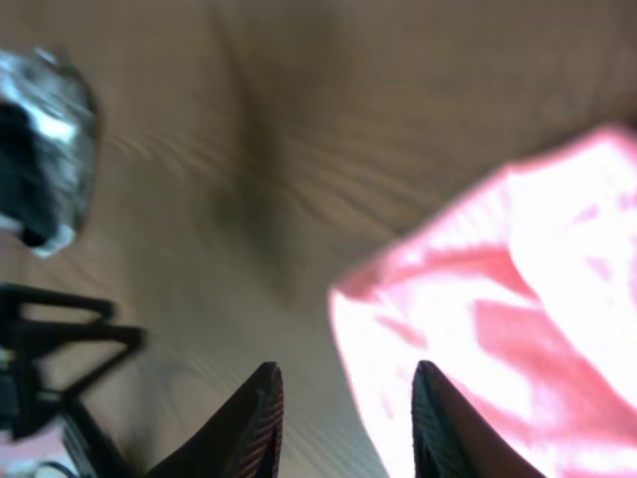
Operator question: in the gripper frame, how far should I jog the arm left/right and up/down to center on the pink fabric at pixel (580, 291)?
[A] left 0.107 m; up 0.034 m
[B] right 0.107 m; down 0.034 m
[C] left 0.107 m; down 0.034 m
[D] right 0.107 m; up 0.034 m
B
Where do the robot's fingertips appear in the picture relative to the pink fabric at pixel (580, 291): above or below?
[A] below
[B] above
A
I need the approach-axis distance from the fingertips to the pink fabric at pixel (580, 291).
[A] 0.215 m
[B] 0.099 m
B
